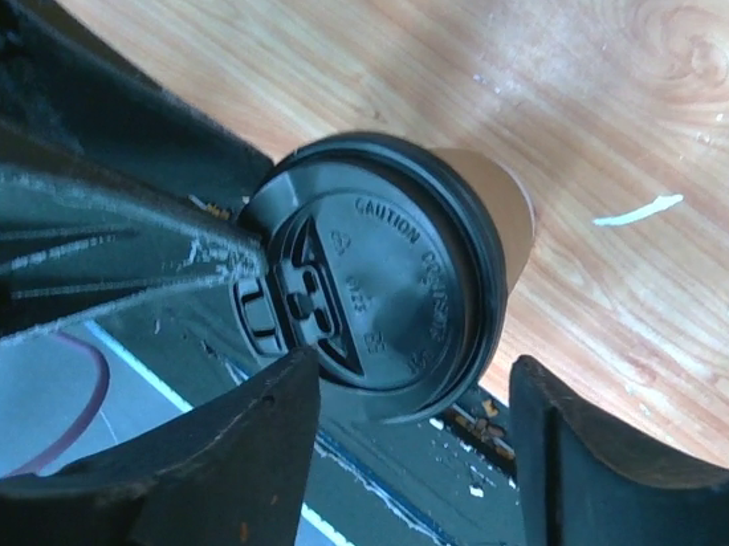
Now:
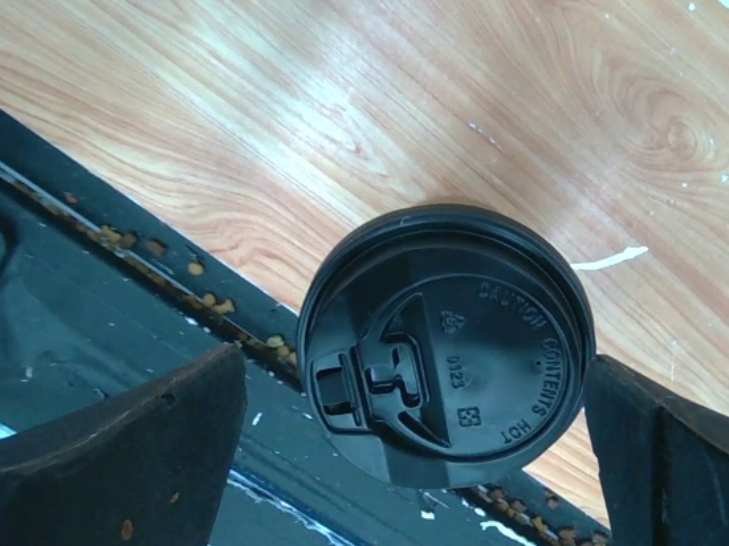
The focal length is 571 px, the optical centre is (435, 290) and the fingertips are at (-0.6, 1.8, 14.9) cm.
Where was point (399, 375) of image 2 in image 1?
[313, 300]
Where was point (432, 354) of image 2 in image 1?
[333, 276]
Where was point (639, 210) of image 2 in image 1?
[666, 152]
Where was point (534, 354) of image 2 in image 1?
[423, 275]
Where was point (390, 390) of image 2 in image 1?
[307, 316]
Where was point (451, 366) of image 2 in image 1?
[351, 288]
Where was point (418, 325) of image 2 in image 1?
[318, 248]
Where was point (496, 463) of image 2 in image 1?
[404, 393]
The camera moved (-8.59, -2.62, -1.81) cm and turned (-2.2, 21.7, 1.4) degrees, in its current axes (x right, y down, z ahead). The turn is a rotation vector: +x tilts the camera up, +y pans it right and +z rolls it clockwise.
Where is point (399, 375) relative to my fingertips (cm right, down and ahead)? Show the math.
In image 1: (313, 300)
Lens distortion: small
Corrected for the turn = (313, 300) rotated by (2.2, -21.7, -1.4) degrees = (53, 284)
Shift in x = 53 − 399 = -346 px
Pixels from centre = 53 − 435 = -382 px
Depth = (focal length × move right − pixels from centre × move ahead) / shift = (571 × (-8.59) − (-382) × (-1.81)) / (-346) = (-4904.89 − 691.42) / (-346) = -5596.31 / (-346) = 16.2 cm
Right of the camera = (x − centre x) × depth / focal length = (399 − 435) × 16.2 / 571 = -1.0 cm
Down from the camera = (y − centre y) × depth / focal length = (375 − 290) × 16.2 / 571 = 2.4 cm
From the fingertips = (right, down, depth) − fingertips = (-1.0, 2.4, 16.2) − (-0.6, 1.8, 14.9) = (-0.4, 0.6, 1.3) cm
Between the fingers? maybe
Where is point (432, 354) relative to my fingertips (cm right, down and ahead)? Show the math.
In image 1: (333, 276)
Lens distortion: small
Corrected for the turn = (333, 276) rotated by (2.2, -21.7, -1.4) degrees = (79, 256)
Shift in x = 79 − 432 = -353 px
Pixels from centre = 79 − 435 = -356 px
Depth = (focal length × move right − pixels from centre × move ahead) / shift = (571 × (-8.59) − (-356) × (-1.81)) / (-353) = (-4904.89 − 644.36) / (-353) = -5549.25 / (-353) = 15.7 cm
Right of the camera = (x − centre x) × depth / focal length = (432 − 435) × 15.7 / 571 = -0.1 cm
Down from the camera = (y − centre y) × depth / focal length = (354 − 290) × 15.7 / 571 = 1.8 cm
From the fingertips = (right, down, depth) − fingertips = (-0.1, 1.8, 15.7) − (-0.6, 1.8, 14.9) = (0.5, 0.0, 0.8) cm
Between the fingers? maybe
